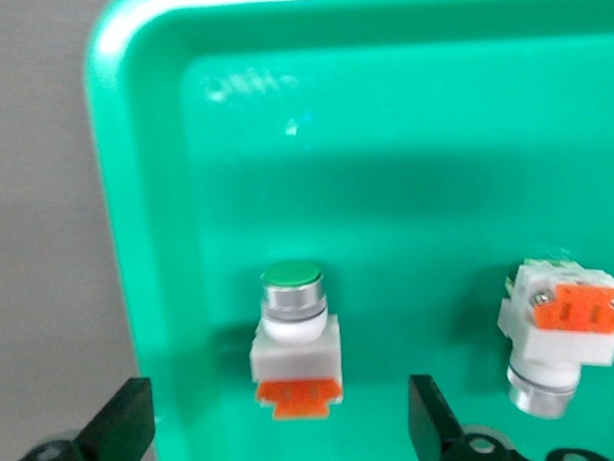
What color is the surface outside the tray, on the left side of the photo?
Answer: The surface outside the tray is gray.
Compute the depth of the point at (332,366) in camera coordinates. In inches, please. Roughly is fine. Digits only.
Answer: 7
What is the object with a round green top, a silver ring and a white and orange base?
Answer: It is a push-button switch.
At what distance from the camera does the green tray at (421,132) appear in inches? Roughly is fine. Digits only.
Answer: 7
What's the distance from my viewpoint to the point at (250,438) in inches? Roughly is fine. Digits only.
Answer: 9
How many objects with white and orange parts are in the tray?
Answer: There are two objects with white and orange parts in the tray.
